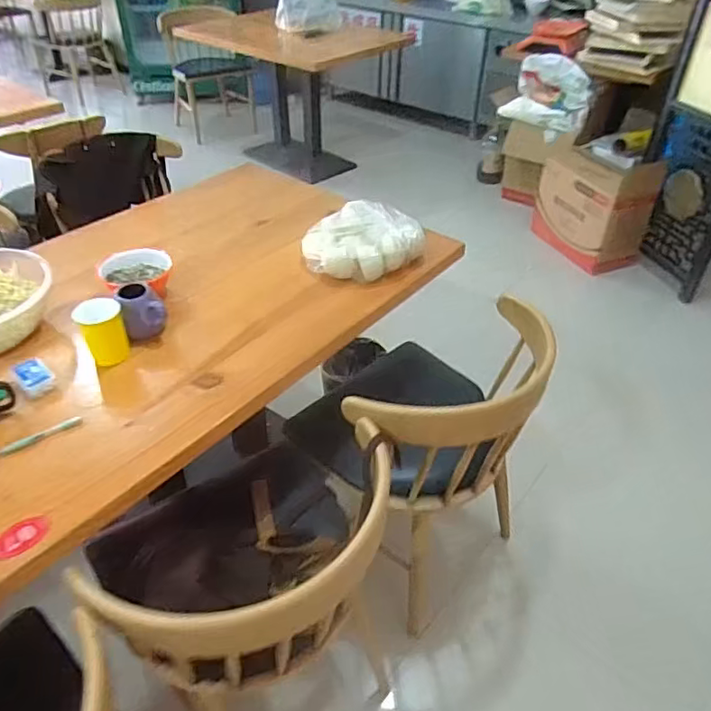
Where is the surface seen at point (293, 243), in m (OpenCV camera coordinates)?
(-0.158, -0.287, 1.491)

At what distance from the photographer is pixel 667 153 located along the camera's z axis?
251.5cm

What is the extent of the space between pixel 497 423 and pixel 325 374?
2.961ft

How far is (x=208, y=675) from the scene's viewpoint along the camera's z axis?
982 millimetres

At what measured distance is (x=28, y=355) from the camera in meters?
1.12

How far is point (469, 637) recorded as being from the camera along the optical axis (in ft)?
4.96

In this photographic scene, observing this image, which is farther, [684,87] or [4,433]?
[684,87]

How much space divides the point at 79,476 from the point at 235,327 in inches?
16.45

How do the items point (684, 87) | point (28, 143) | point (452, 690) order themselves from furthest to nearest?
1. point (684, 87)
2. point (28, 143)
3. point (452, 690)

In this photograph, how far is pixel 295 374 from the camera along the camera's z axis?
1.12 metres

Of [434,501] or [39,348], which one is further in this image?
[434,501]

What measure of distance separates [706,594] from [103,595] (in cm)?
154.1

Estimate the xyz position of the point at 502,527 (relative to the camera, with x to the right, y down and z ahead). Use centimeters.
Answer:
(40.2, 47.1, 160.1)

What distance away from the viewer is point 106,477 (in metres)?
0.92

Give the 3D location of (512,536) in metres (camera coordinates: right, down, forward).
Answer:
(0.432, 0.499, 1.610)

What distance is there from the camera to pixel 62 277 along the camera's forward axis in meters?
1.27

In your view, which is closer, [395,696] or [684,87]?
[395,696]

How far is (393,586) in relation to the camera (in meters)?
1.51

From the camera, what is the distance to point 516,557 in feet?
5.20

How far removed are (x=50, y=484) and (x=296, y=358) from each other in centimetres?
47.4

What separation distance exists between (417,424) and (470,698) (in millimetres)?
818

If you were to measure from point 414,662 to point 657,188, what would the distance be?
213.4 cm

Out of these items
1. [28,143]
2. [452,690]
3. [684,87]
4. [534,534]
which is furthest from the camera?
[684,87]
